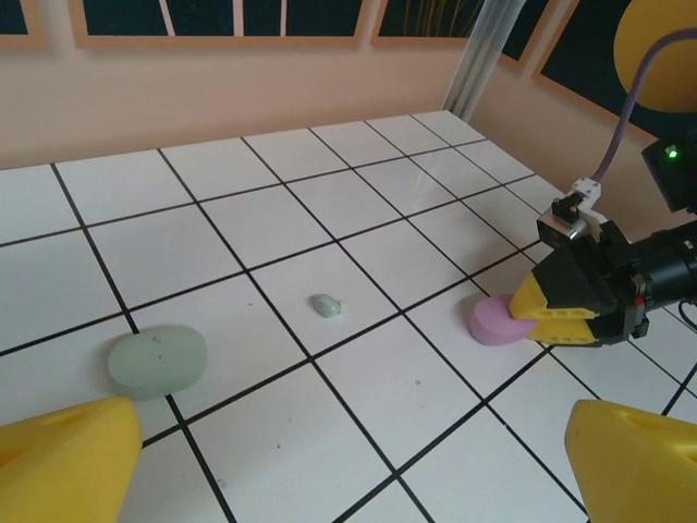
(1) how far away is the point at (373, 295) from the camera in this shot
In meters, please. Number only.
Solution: 0.390
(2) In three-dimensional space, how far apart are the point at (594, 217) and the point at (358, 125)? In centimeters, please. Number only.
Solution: 35.0
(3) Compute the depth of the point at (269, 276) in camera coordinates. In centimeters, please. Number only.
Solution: 37.6
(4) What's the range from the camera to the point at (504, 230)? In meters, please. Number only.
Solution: 0.521
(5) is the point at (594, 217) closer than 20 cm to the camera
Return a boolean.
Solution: false
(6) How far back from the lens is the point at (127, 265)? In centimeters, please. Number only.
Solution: 34.6
